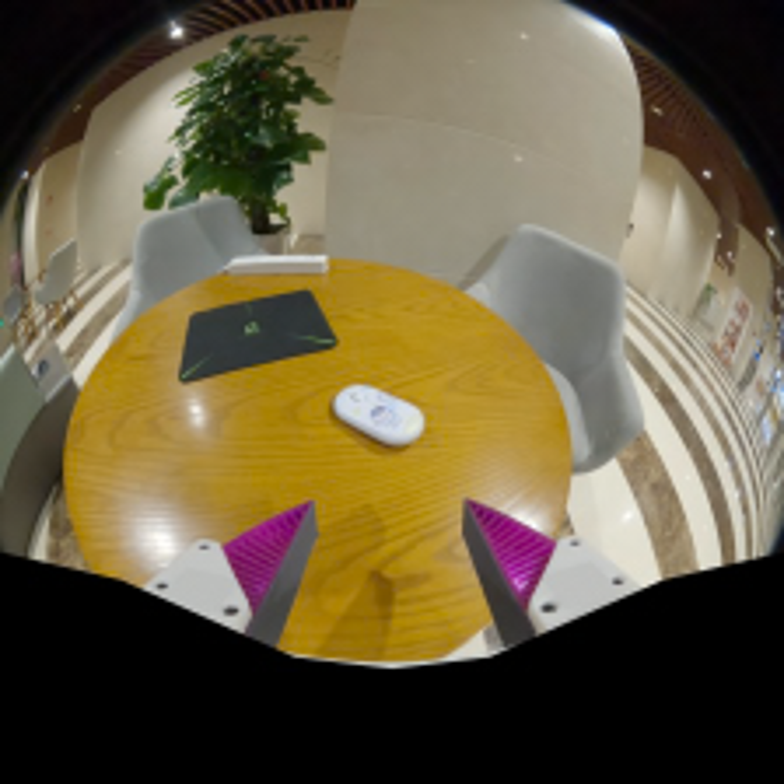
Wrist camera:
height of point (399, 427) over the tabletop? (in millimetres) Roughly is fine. about 25mm
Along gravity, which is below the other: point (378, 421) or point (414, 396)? point (414, 396)
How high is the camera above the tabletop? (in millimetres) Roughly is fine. about 270mm
